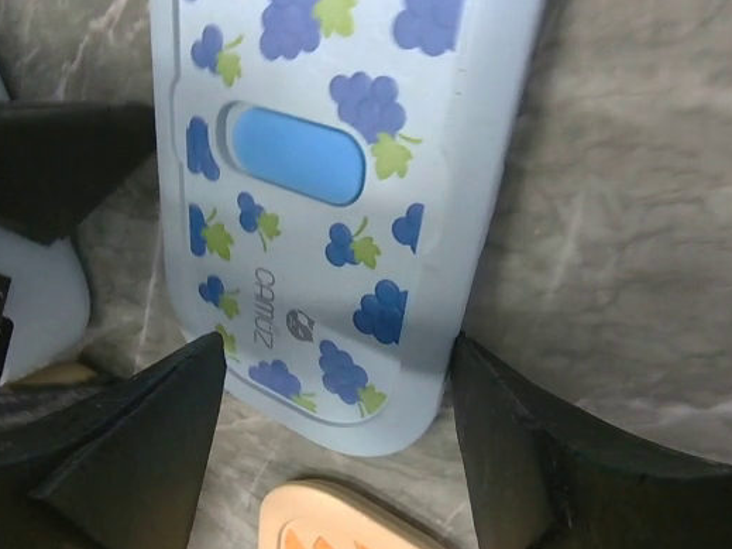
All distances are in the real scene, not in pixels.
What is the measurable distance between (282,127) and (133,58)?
0.233 feet

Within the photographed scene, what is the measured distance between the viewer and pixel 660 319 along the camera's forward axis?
12.1 centimetres

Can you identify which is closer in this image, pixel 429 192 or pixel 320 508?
pixel 429 192

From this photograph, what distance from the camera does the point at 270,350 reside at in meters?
0.175

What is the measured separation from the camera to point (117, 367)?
258 mm

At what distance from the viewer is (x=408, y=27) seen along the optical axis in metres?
0.114

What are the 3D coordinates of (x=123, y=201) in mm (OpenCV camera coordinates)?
(-91, -28, 206)

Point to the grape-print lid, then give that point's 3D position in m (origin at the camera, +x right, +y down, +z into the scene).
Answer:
(357, 196), at (-0.002, -0.019, 0.136)

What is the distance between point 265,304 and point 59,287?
113mm

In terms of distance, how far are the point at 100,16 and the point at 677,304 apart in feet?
0.606

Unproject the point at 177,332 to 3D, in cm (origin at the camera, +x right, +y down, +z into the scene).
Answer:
(-7.6, 2.3, 22.1)

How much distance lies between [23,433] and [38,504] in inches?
0.85

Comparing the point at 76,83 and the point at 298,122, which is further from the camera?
the point at 76,83

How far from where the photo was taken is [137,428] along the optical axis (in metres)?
0.090

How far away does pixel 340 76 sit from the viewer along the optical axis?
0.126m

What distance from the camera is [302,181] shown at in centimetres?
14.3

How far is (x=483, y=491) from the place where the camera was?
0.109 m
